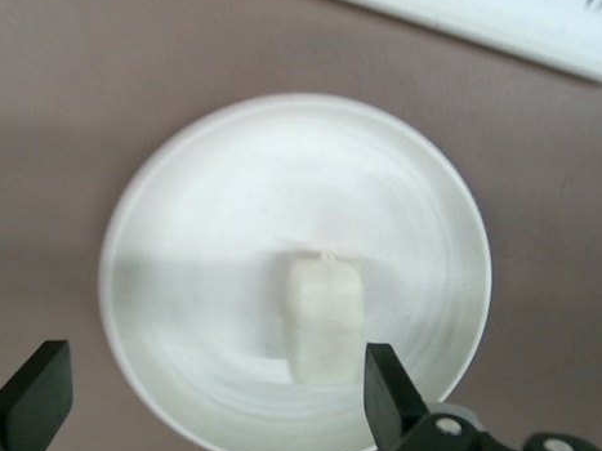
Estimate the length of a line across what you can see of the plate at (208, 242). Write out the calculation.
Actual span ≈ 19.3 cm
Edge pixels: (137, 392), (450, 165)
Span in the image = √((450 - 137)² + (392 - 165)²) = 387 px
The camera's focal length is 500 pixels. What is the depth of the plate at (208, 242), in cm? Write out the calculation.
Depth = focal length · actual span / span in the image = 500 · 19.3 / 387 = 24.9 cm
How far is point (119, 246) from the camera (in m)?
0.249
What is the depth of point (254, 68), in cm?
25.9
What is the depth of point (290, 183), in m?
0.262
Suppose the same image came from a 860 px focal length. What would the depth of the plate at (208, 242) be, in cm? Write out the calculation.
Depth = focal length · actual span / span in the image = 860 · 19.3 / 387 = 42.9 cm
